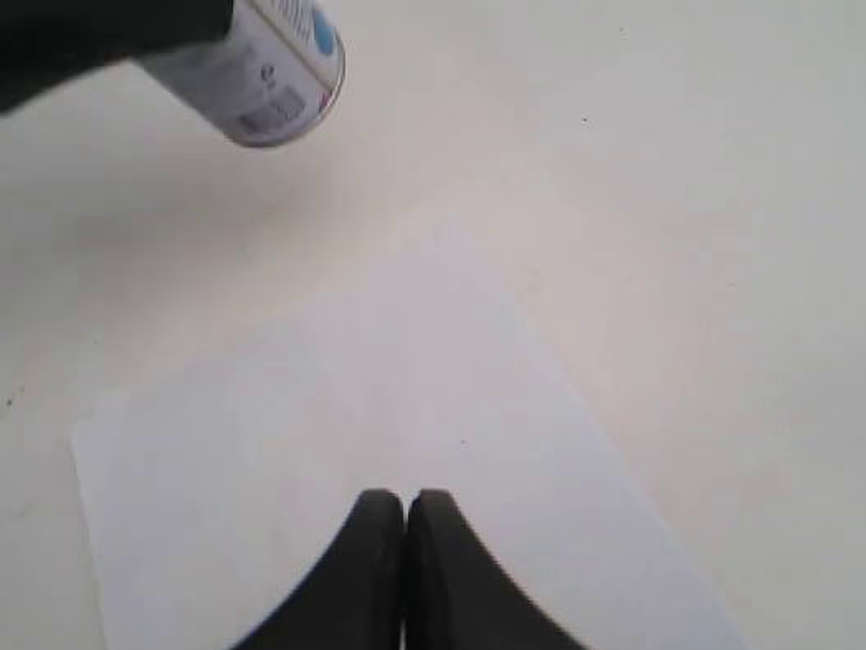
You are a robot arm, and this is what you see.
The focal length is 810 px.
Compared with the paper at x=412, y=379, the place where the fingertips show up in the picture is lower.
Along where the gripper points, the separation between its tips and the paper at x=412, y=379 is 234 millimeters.
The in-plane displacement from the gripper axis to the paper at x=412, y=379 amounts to 9 millimeters to the right and 59 millimeters down.
